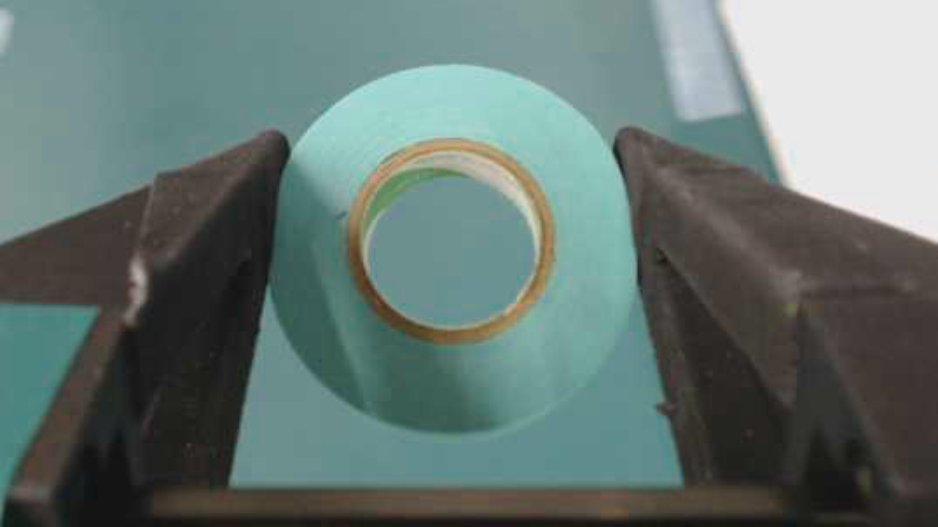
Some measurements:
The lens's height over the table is thirty-one centimetres.
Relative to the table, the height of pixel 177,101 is zero centimetres.
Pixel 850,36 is nine centimetres above the table.
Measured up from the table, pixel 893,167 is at eight centimetres.
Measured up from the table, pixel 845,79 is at eight centimetres.
